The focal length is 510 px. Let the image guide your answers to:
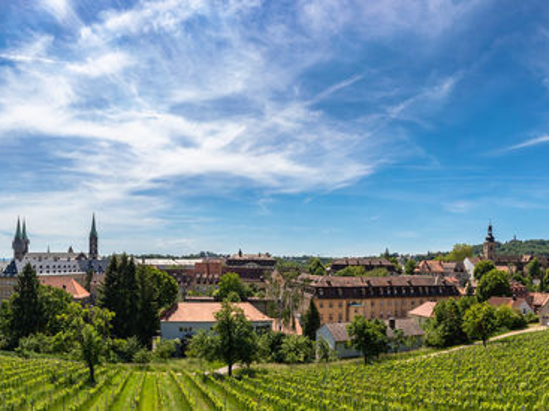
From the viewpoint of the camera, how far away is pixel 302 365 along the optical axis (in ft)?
168

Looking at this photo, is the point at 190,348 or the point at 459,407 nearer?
the point at 459,407

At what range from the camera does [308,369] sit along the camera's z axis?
4453cm

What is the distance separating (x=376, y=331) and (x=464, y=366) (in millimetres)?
10962

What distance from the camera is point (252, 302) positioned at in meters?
79.2

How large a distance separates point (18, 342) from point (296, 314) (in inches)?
1543

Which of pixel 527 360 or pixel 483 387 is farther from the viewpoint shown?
pixel 527 360

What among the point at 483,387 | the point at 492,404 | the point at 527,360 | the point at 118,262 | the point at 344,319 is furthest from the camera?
the point at 344,319

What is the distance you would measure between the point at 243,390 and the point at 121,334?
29187mm

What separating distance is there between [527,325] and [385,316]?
1916 cm

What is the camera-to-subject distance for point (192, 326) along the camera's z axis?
2392 inches

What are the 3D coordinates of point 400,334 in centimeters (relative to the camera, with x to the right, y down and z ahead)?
(1391, 1461, 5942)

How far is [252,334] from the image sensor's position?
1633 inches

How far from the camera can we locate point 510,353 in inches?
1811

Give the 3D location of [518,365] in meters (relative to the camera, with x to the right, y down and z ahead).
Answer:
(17.38, 11.61, 38.93)

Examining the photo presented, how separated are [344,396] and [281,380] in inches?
306

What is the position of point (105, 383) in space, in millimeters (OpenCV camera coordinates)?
(-11511, 12131, 33602)

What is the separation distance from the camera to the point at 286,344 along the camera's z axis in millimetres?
53772

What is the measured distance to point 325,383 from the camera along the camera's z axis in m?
34.2

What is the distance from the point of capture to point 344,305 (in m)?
75.8

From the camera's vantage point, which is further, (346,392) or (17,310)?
(17,310)

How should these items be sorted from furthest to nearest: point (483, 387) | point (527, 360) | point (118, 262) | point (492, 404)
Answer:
point (118, 262)
point (527, 360)
point (483, 387)
point (492, 404)

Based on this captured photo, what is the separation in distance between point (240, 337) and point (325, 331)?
20.6 metres
